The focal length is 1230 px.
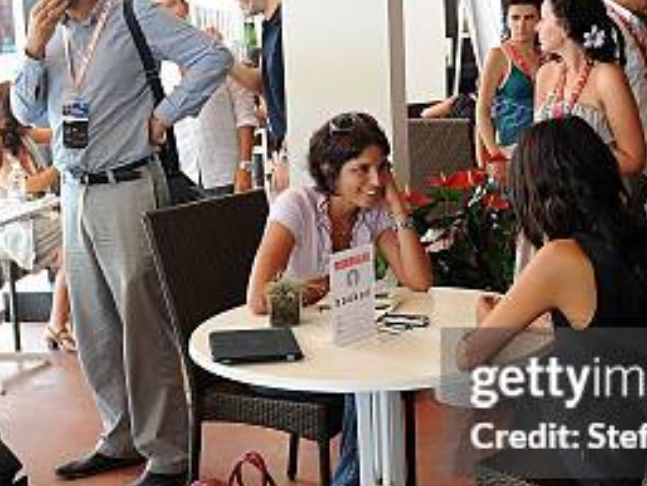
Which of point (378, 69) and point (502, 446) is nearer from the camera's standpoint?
point (502, 446)

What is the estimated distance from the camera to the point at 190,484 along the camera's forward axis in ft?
10.7

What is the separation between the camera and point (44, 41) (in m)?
3.47

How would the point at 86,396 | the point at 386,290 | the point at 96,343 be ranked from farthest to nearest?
the point at 86,396 > the point at 96,343 > the point at 386,290

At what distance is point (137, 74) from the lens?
3.51 m

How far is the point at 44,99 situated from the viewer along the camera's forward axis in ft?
11.7

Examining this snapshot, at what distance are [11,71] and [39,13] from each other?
8.28ft

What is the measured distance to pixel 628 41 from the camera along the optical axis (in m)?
4.19

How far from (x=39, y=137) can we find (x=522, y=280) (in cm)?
321

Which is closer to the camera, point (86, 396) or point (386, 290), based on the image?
point (386, 290)

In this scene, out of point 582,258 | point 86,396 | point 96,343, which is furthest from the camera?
point 86,396

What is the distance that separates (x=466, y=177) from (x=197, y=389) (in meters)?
0.99

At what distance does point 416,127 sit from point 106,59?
225 cm

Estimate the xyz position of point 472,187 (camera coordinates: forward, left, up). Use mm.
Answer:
(3503, -420, 157)

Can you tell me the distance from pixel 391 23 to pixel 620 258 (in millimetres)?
1684

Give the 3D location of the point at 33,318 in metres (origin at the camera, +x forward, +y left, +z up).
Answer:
(6.07, 1.43, -0.37)

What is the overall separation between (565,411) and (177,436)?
5.02 feet

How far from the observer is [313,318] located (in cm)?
290

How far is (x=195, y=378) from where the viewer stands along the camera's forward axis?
3.18 m

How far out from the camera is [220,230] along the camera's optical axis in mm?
3404

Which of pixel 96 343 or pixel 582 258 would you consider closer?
pixel 582 258

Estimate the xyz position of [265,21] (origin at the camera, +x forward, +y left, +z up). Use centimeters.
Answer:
(419, 20, 75)

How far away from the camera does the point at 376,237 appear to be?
3116 millimetres
